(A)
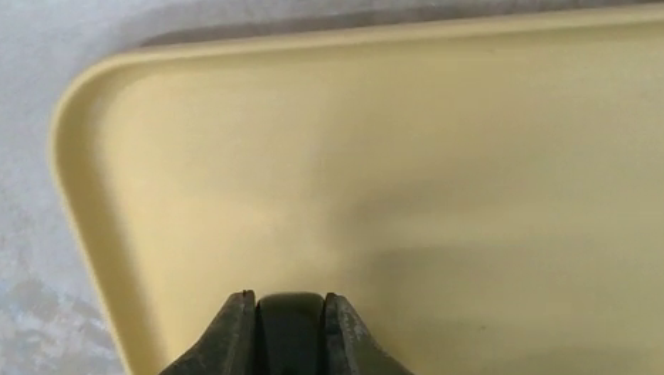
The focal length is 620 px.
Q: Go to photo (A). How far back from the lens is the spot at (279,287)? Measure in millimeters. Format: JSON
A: {"value_mm": 188}
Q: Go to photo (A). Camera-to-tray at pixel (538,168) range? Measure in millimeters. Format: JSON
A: {"value_mm": 156}
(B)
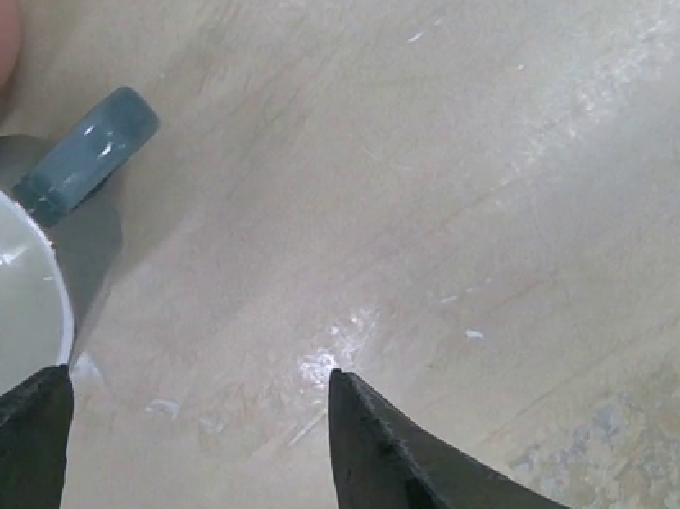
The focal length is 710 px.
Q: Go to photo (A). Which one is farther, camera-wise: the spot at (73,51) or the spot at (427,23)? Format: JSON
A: {"value": "spot at (73,51)"}
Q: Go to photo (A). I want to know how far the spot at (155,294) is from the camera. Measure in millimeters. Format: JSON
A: {"value_mm": 198}
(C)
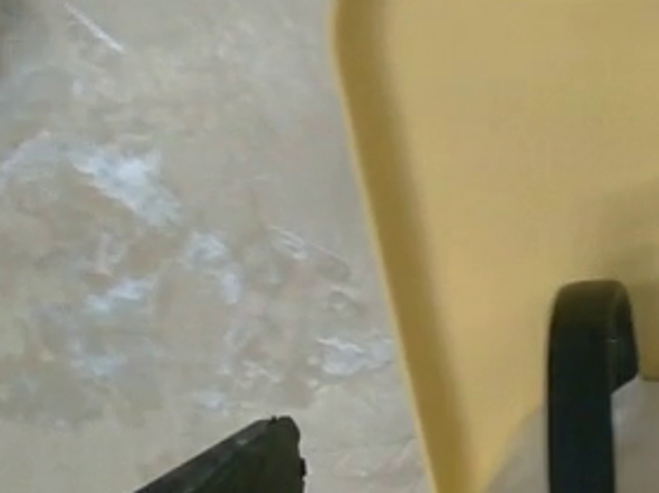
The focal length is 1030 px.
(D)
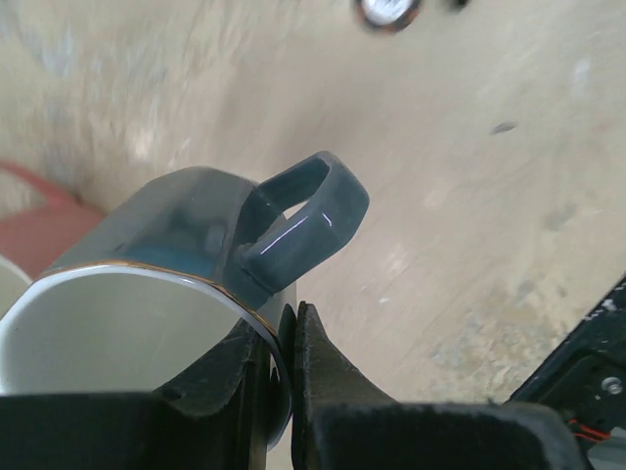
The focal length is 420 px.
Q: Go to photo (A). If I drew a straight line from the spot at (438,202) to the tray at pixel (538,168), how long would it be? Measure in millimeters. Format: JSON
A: {"value_mm": 26}
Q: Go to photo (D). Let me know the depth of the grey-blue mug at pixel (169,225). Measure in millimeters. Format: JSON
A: {"value_mm": 113}
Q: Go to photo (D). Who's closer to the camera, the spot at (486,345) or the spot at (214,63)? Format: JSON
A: {"value": "spot at (214,63)"}
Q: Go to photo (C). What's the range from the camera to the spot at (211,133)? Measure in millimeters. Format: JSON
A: {"value_mm": 275}
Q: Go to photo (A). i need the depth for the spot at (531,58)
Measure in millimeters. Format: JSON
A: {"value_mm": 144}
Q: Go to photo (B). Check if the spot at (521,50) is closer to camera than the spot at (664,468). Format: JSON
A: {"value": true}
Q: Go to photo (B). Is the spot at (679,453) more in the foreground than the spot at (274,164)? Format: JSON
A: {"value": false}
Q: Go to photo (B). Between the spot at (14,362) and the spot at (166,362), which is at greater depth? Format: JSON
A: {"value": "spot at (166,362)"}
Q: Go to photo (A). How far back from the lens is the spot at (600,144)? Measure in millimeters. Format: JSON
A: {"value_mm": 150}
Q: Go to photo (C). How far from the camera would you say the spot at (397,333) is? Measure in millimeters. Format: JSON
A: {"value_mm": 260}
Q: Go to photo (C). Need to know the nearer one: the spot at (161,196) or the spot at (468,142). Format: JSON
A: {"value": "spot at (468,142)"}
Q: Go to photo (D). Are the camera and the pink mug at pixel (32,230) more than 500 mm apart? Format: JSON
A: {"value": false}
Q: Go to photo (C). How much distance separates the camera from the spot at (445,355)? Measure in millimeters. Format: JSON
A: {"value_mm": 264}
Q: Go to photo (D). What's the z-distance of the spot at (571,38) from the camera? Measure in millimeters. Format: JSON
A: {"value_mm": 248}
